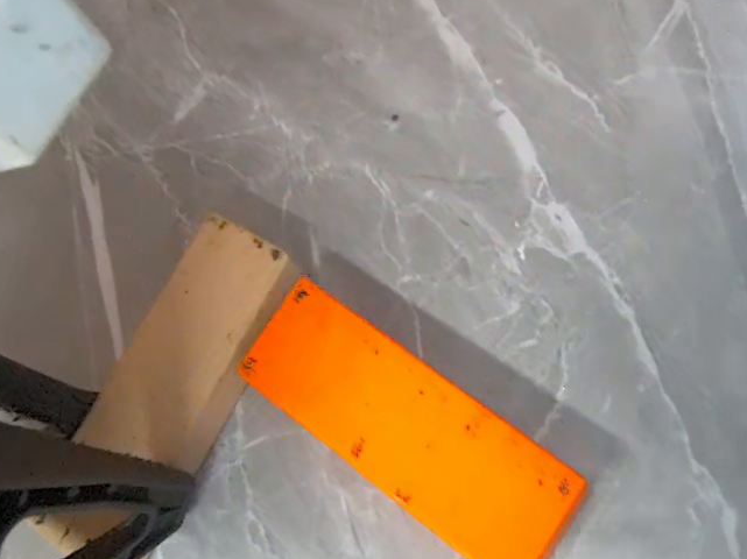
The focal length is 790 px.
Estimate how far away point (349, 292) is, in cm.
21.6
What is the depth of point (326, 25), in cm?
24.3
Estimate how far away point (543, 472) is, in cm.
17.7
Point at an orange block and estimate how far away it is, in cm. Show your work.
Position in the image: (463, 471)
Edge pixels: (265, 329), (555, 541)
Span in pixels = sqrt((555 - 265)**2 + (541 - 329)**2) = 359 px
Actual span ~ 8.8 cm
Depth = focal length * actual span / span in pixels = 790 * 8.8 / 359 = 19.4 cm
